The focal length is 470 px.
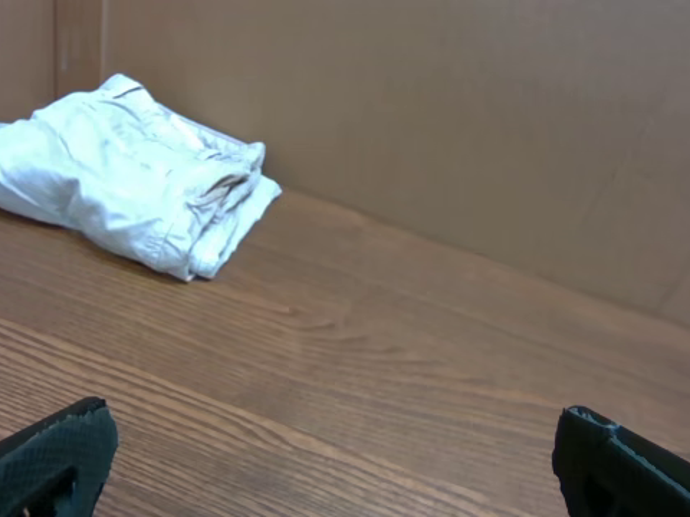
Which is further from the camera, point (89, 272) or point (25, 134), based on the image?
point (25, 134)

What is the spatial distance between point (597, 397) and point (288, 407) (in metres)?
0.292

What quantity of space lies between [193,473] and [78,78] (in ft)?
2.070

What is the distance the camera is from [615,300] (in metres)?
0.621

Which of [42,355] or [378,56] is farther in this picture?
[378,56]

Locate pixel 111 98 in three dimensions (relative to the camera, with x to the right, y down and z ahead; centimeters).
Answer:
(-27.7, -19.0, 54.4)

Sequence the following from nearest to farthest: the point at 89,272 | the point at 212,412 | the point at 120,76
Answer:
the point at 212,412, the point at 89,272, the point at 120,76

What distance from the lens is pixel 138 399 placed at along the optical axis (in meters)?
0.286

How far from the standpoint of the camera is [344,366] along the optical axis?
366 mm

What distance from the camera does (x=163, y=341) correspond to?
1.098 feet

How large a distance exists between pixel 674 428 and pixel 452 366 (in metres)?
0.214

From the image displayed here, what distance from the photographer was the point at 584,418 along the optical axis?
0.087 metres

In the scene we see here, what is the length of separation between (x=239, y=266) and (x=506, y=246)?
1.174ft

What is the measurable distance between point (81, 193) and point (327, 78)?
32.2 cm

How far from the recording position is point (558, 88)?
525 millimetres

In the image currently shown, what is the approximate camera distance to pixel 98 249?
40.5cm

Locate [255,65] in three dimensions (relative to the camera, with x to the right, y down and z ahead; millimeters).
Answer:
(-114, -244, 587)

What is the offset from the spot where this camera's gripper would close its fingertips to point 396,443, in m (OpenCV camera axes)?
(0.037, 0.091, 0.221)

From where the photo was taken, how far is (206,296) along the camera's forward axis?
1.281ft

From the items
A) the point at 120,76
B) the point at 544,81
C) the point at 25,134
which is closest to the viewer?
the point at 25,134

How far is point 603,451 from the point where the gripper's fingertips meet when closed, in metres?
0.049

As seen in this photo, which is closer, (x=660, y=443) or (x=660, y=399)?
(x=660, y=443)

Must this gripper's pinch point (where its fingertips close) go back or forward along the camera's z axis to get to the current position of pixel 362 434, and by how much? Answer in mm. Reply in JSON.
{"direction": "forward", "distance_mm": 218}

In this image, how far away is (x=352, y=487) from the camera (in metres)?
0.277

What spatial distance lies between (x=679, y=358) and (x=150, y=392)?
1.857ft

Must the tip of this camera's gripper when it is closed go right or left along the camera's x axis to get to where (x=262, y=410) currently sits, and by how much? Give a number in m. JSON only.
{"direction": "left", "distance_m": 0.052}

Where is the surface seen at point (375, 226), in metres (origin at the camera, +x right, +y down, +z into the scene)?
(0.040, -0.042, 0.614)
